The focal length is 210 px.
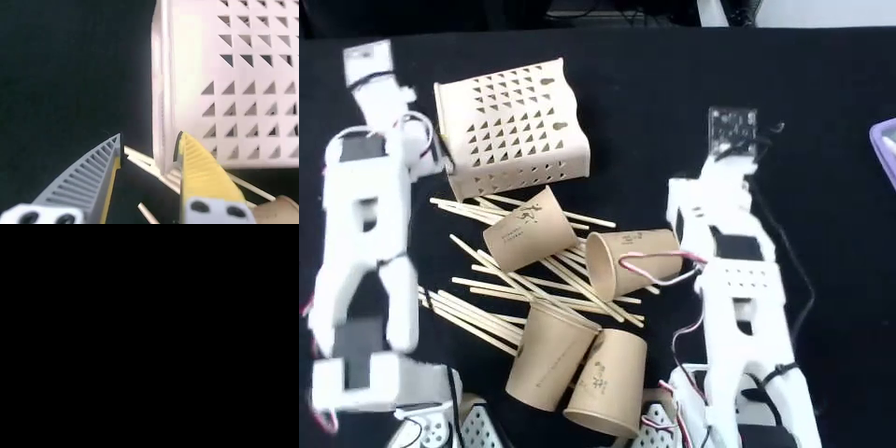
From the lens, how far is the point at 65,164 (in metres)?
0.211

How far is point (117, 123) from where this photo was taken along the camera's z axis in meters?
0.216

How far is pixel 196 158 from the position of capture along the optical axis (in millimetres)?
109

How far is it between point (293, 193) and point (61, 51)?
0.285m

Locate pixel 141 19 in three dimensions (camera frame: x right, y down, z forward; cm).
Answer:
(-0.8, -9.9, 22.5)

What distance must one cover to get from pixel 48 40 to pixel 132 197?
18.1 centimetres

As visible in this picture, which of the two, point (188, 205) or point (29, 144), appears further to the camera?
point (29, 144)

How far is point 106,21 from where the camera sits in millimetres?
222

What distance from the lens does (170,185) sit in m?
0.212

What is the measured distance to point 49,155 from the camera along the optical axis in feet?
0.688

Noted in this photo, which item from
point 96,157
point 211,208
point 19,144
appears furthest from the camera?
point 19,144

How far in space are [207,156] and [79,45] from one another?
17.4 cm

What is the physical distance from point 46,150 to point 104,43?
123 millimetres

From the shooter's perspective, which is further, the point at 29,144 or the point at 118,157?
the point at 29,144

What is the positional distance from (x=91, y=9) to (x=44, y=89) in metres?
0.096

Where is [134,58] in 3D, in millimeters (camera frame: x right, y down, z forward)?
(-15, -57, 221)

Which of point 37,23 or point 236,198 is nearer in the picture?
point 236,198

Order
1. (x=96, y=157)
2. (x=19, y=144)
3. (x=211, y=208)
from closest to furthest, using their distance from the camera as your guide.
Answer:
(x=211, y=208) < (x=96, y=157) < (x=19, y=144)

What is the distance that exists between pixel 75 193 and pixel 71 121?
0.461 feet

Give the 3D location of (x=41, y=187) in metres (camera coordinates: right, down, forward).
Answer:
(-0.105, 0.074, 0.208)

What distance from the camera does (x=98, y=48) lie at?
21.9 centimetres

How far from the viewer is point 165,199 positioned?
0.708 feet

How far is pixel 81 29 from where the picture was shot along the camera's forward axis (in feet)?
0.719
